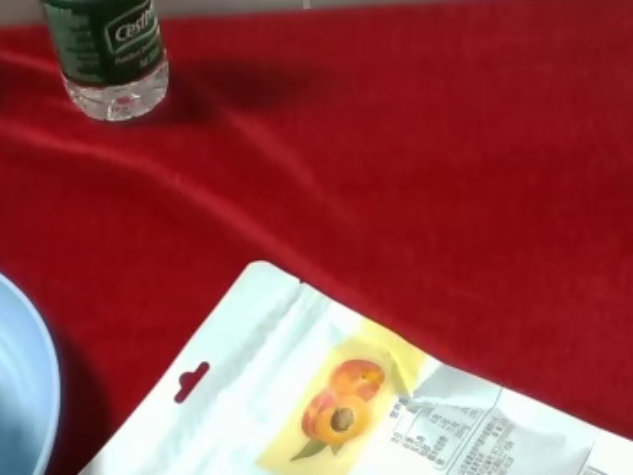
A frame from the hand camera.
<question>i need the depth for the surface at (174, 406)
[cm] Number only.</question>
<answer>42.3</answer>
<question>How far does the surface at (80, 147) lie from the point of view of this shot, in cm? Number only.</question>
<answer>54.8</answer>
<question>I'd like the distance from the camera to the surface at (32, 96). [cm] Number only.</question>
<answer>58.2</answer>
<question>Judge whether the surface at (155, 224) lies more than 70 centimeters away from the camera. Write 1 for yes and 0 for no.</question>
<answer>0</answer>
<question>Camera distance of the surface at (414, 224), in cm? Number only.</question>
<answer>50.3</answer>
